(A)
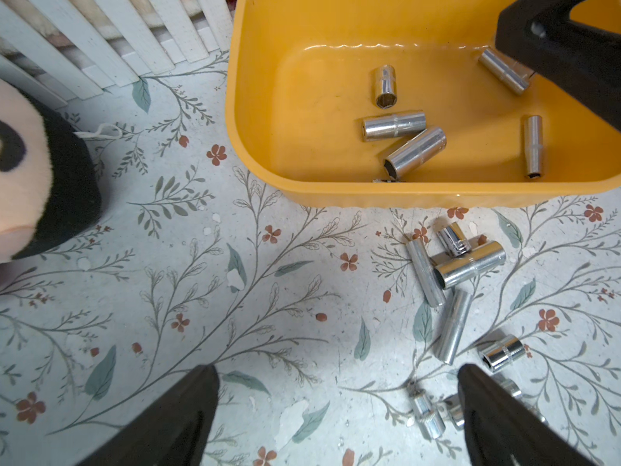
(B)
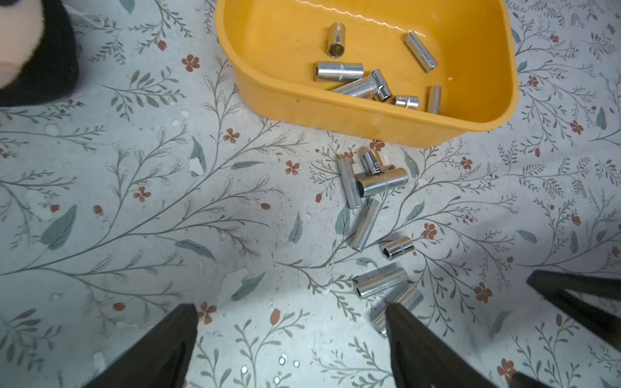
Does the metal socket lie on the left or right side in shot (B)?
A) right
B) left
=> A)
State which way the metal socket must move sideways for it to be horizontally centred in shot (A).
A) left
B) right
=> A)
